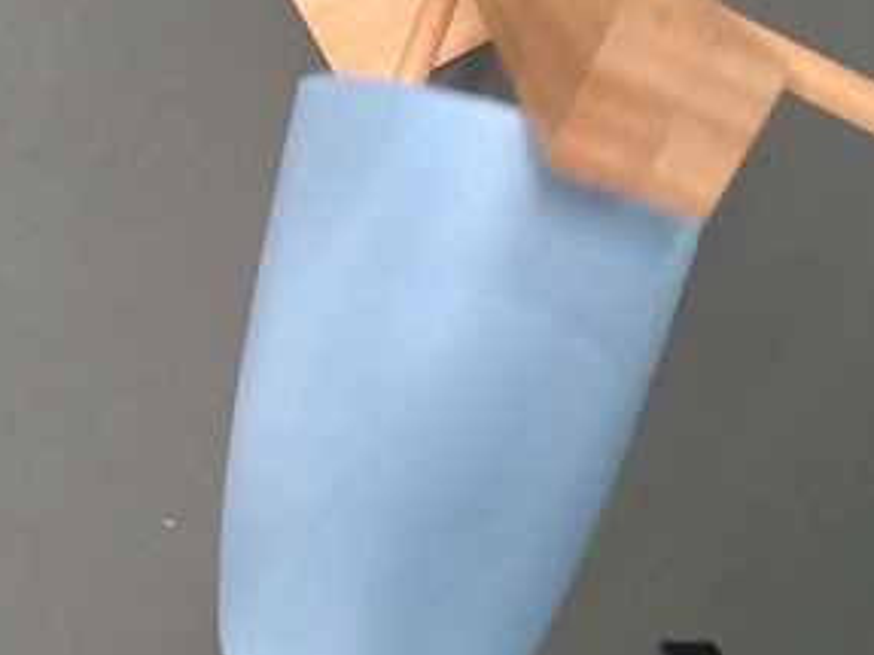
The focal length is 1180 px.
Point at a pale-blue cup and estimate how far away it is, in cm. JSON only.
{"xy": [461, 312], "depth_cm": 18.9}
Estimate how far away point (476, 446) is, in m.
0.19
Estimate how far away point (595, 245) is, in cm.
18.7
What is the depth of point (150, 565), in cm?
61.7
